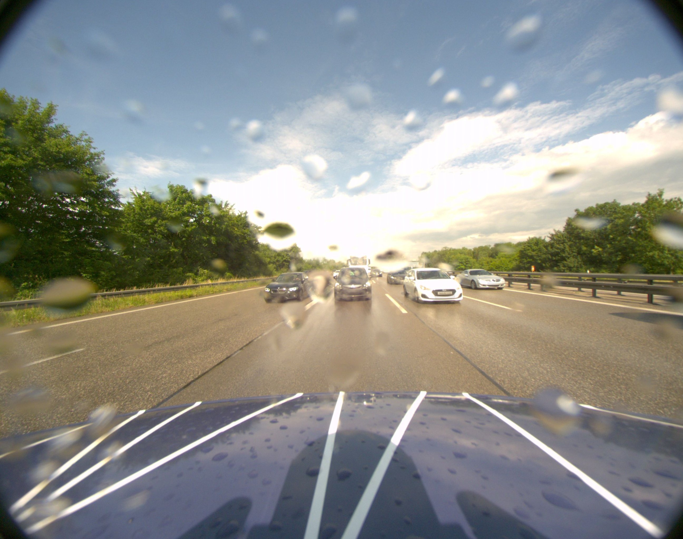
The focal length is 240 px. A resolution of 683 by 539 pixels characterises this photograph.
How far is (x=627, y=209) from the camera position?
3373cm

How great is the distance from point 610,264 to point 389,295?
4144cm

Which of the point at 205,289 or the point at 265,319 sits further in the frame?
the point at 205,289

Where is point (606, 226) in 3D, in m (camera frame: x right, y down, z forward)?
(40.79, -7.08, 37.17)

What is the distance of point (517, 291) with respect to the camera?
1409 centimetres

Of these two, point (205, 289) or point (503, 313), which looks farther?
point (205, 289)

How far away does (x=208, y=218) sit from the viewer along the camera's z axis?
847 inches

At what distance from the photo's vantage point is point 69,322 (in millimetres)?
8766

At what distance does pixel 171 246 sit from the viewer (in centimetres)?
1967

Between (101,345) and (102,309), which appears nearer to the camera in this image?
(101,345)

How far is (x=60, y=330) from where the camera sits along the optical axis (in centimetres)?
742

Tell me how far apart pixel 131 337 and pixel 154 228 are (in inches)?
607

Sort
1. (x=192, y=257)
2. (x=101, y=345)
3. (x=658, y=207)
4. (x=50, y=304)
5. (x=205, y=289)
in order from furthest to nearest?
(x=658, y=207)
(x=192, y=257)
(x=205, y=289)
(x=50, y=304)
(x=101, y=345)

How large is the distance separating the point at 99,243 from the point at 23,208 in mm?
4216

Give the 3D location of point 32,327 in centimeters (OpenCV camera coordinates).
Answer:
(-1028, 182, 793)

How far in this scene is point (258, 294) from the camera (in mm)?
16924

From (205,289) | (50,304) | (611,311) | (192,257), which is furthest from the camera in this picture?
(192,257)

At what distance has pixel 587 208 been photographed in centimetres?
3938

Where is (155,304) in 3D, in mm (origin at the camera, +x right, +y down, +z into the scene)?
(-9971, 1734, 12760)

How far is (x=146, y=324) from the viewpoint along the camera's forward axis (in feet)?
25.9

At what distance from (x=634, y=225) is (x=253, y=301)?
49.8 meters

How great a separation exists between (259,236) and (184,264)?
8.99 metres

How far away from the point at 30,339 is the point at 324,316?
8.04 metres
